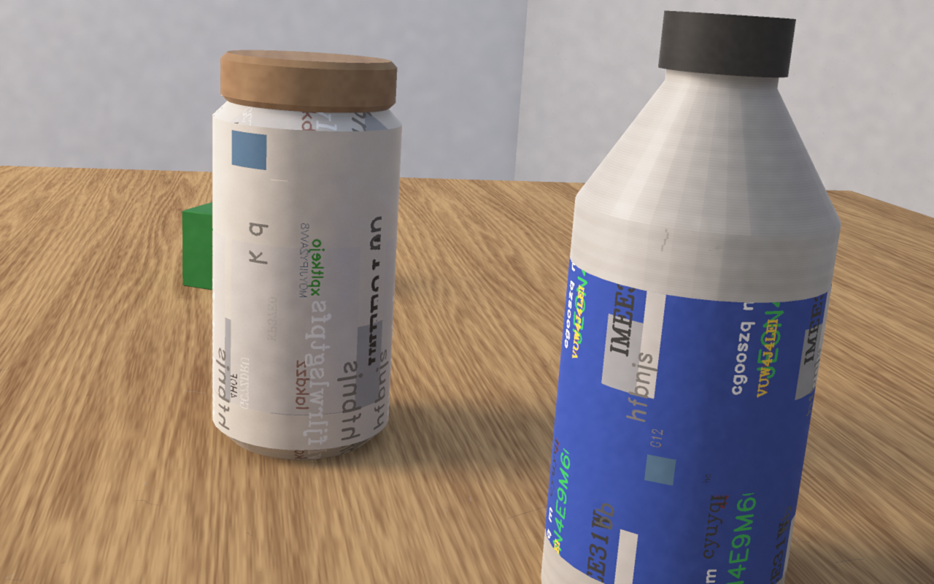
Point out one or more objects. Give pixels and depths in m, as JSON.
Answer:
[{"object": "bottle", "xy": [692, 325], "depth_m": 0.232}]

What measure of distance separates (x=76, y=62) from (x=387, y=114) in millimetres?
2718

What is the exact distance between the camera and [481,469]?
34.9 centimetres

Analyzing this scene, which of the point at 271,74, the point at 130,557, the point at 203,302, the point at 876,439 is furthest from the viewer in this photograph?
the point at 203,302

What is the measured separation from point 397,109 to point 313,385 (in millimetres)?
3348

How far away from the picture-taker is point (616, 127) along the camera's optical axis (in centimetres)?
372.7

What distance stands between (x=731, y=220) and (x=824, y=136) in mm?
3157

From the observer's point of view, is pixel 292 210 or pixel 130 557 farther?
pixel 292 210

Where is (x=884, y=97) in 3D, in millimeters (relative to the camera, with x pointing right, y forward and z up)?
(1200, 3036, 560)

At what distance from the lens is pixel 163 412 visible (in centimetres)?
38.0

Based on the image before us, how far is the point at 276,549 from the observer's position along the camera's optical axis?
291 millimetres

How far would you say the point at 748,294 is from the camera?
0.755ft

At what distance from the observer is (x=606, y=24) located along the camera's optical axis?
12.134 ft

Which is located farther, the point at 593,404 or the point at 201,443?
the point at 201,443

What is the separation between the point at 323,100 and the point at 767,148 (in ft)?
0.455

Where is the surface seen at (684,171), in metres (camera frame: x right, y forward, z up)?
(0.048, 0.233, 0.026)

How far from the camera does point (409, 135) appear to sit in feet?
12.077

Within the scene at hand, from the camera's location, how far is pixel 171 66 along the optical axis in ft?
9.812
